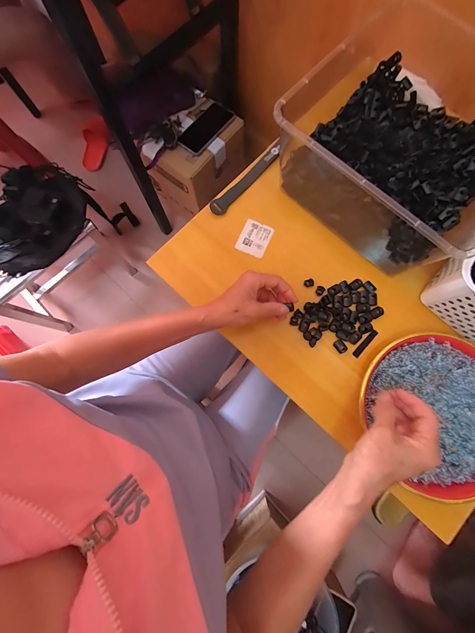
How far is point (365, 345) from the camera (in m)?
0.43
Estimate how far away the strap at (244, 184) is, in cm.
48.2
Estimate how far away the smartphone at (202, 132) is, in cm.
75.4
